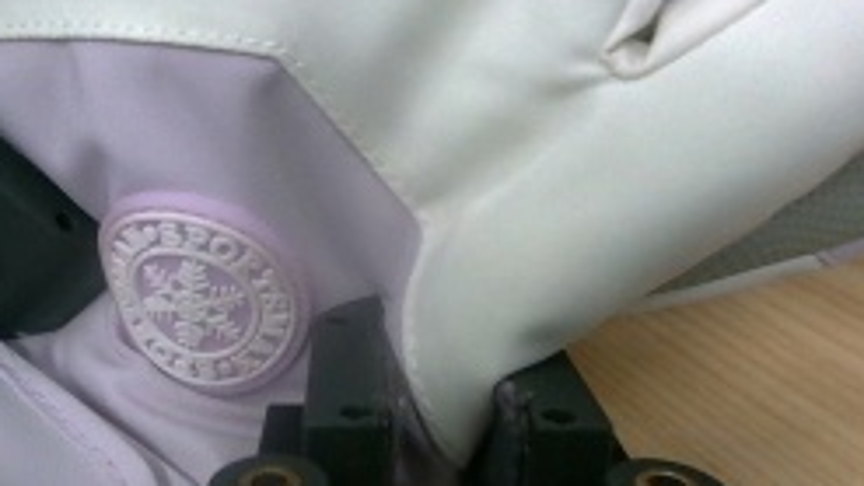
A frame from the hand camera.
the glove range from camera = 8.5 cm.
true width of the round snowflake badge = 2.3 cm.
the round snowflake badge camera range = 8.8 cm.
